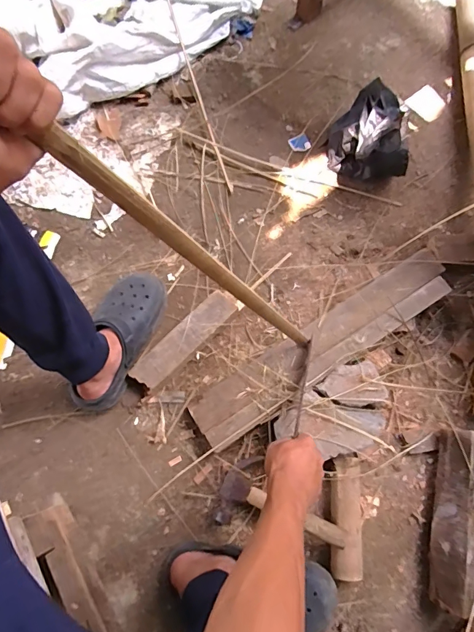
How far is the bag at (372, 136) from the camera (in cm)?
86.1
